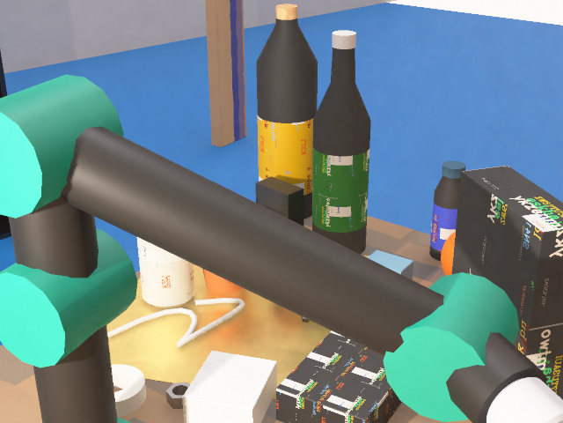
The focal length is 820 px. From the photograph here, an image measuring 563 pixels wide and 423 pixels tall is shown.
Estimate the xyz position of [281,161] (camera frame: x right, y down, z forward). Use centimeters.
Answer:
(-0.1, -7.2, 119.2)

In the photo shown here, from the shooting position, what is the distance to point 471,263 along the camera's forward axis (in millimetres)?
870

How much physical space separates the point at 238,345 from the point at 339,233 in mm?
247

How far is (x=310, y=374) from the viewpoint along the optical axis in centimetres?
82.0

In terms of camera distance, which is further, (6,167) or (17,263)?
(17,263)

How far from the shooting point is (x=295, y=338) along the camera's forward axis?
0.949 meters

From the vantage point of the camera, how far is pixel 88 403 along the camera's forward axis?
2.218ft

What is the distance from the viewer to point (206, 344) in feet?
3.086

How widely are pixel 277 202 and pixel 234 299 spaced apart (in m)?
0.180

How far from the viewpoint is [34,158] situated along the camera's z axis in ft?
1.812

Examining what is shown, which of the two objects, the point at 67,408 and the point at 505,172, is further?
the point at 505,172

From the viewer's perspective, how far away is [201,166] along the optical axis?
3045 millimetres

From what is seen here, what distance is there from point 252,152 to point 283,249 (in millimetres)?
2581

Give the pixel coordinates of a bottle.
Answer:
(341, 152)

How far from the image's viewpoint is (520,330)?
2.595ft

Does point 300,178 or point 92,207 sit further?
point 300,178

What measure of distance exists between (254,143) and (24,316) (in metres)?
2.661

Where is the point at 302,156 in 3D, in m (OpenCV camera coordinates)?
(0.030, -0.080, 1.194)
